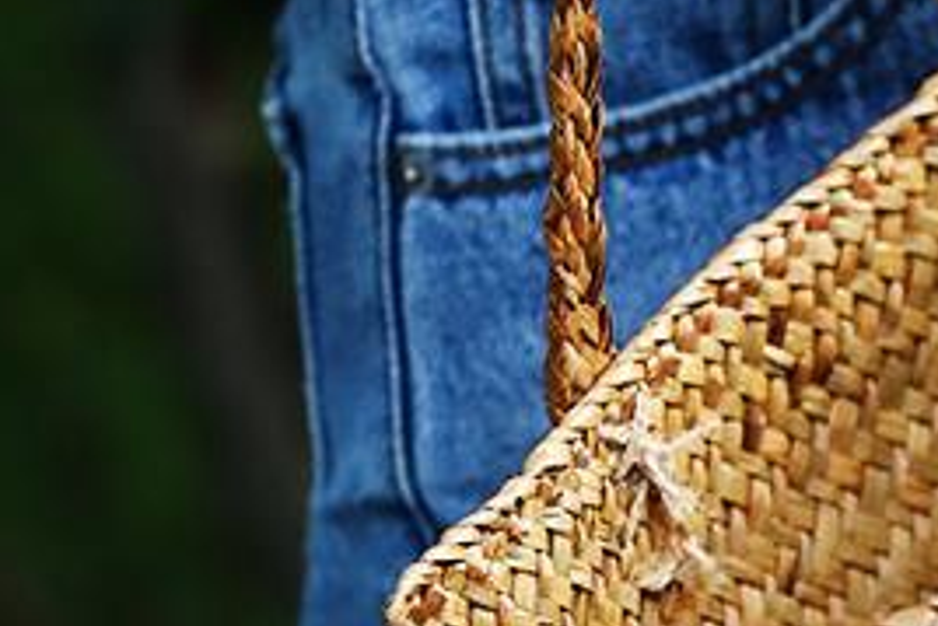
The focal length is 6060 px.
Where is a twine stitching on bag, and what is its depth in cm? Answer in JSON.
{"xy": [659, 491], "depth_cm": 128.9}
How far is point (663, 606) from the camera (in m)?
1.305
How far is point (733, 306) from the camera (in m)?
1.314
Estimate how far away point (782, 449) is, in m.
1.337
